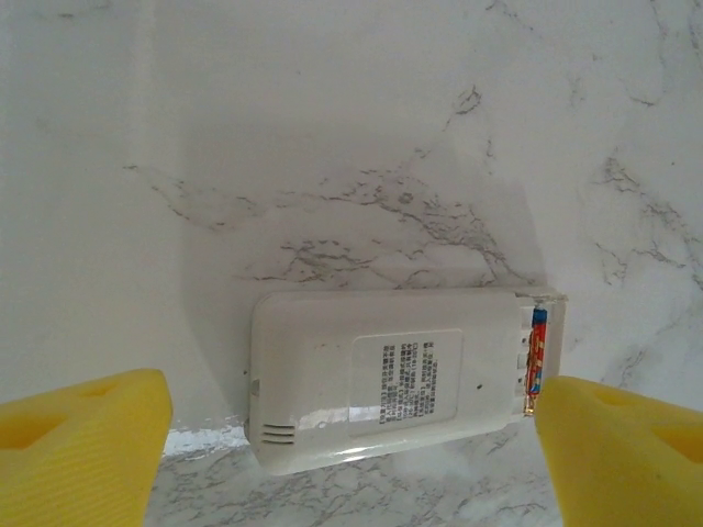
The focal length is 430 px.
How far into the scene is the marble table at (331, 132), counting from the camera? Its depth is about 5.4 inches.
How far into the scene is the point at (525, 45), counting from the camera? Its depth is about 6.5 inches.
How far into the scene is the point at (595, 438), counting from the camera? Its depth is about 2.9 inches.
